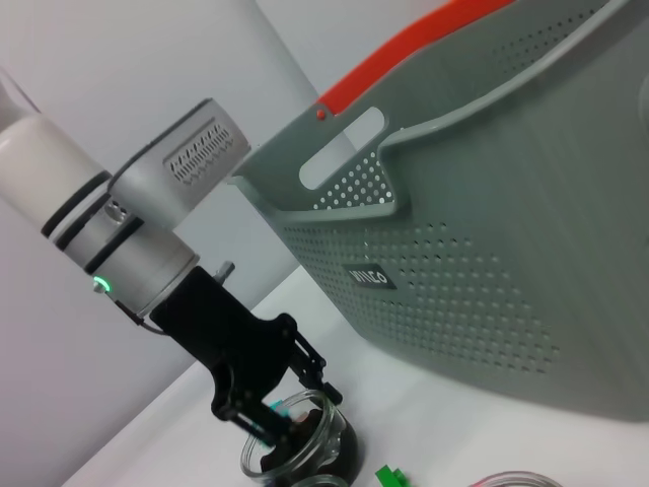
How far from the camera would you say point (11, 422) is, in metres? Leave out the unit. 0.742
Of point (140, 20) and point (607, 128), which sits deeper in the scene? point (140, 20)
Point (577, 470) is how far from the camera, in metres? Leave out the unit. 0.317
